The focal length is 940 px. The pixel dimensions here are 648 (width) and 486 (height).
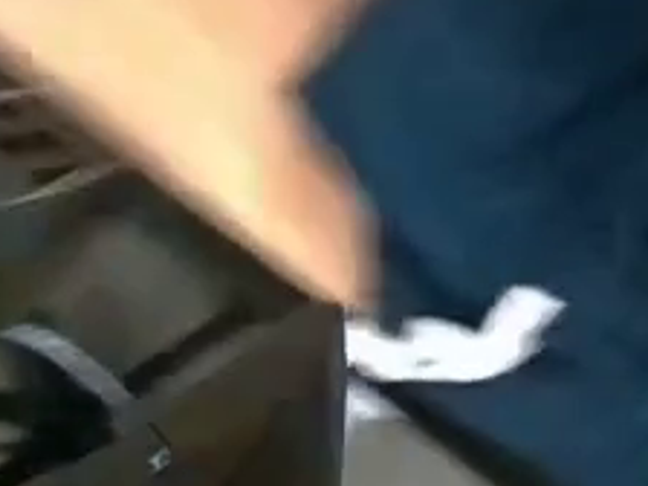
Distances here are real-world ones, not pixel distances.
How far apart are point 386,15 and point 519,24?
4.3cm

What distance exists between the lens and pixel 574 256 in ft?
0.96

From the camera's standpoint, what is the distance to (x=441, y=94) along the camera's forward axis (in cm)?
29.3

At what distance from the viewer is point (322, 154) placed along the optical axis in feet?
1.05

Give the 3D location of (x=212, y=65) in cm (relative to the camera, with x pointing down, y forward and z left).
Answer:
(-6.1, 32.8, 3.7)

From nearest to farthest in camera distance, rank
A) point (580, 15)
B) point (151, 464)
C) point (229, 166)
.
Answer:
point (151, 464), point (580, 15), point (229, 166)

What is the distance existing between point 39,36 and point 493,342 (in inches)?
7.78

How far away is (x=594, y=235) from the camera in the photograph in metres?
0.29

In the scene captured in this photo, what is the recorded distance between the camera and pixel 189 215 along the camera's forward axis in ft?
1.16

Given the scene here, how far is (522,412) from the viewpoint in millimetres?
321

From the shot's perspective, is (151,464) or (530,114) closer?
(151,464)

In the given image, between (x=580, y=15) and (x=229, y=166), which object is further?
(x=229, y=166)

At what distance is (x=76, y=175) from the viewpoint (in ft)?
1.14

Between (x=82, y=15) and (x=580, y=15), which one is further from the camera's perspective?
(x=82, y=15)

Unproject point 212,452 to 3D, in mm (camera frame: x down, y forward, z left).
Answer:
(15, 72, 8)

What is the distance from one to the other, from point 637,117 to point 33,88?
0.731 ft

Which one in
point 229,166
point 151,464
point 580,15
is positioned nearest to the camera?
point 151,464

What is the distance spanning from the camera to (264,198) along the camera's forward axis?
33.8 cm

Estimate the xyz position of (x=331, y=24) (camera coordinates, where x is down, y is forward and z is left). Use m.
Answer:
(-0.070, 0.302, -0.003)

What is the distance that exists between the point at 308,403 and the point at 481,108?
216 mm

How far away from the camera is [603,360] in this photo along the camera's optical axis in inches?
11.86

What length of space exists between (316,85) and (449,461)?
144mm
